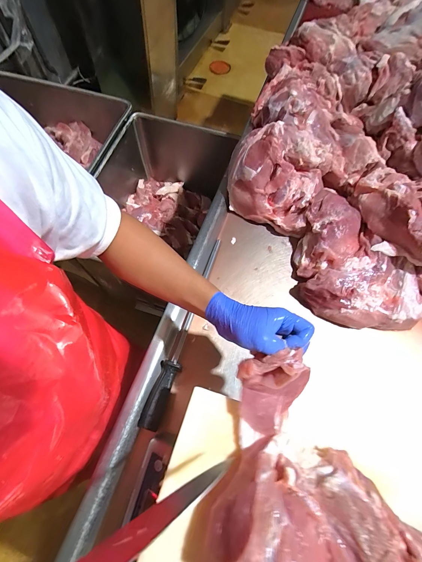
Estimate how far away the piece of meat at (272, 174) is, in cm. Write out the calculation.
Edges: (290, 125), (250, 221)
Physical span: about 24.1 cm
Span in the image = sqrt((290 - 250)^2 + (221 - 125)^2) = 104 px
Focal length: about 260 px
Distance from the camera = focal length * physical span / span in the image = 260 * 24.1 / 104 = 60.2 cm
